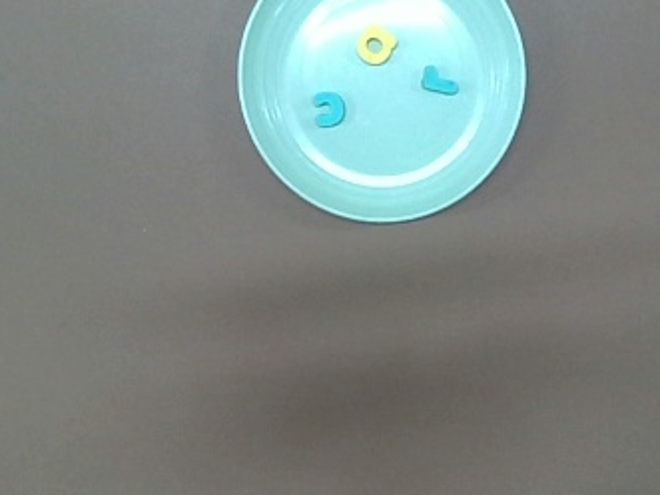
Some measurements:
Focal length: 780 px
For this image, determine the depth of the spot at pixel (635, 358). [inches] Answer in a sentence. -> The spot at pixel (635, 358) appears at a camera distance of 22.8 inches.
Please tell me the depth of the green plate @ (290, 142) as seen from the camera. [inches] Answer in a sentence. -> The photo places the green plate @ (290, 142) at a depth of 21.8 inches.
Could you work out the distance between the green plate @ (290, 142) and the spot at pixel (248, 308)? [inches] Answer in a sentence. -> Between the green plate @ (290, 142) and the spot at pixel (248, 308), the distance is 5.2 inches.
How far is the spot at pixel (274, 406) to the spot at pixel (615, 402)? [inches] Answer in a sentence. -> The real-world distance between the spot at pixel (274, 406) and the spot at pixel (615, 402) is approximately 10.4 inches.
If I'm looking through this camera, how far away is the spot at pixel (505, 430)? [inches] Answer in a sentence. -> From the viewpoint of this photo, the spot at pixel (505, 430) is 23.5 inches away.
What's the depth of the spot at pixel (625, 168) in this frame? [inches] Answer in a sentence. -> The estimated depth of the spot at pixel (625, 168) from the camera is 21.7 inches.
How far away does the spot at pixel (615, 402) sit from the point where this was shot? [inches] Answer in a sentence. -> The spot at pixel (615, 402) lies at roughly 23.1 inches from the camera.
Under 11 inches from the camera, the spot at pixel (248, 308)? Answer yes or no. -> no
